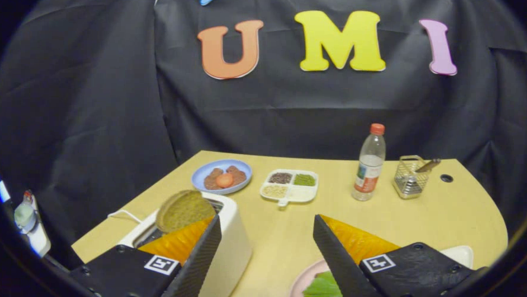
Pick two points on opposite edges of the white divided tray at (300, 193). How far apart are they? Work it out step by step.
Real size: about 16.4 cm
Edge pixels: (260, 188), (317, 188)
Size in the image = 317 - 260 = 57 px
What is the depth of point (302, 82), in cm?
74.0
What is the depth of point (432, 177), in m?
0.482
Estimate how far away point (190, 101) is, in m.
0.824
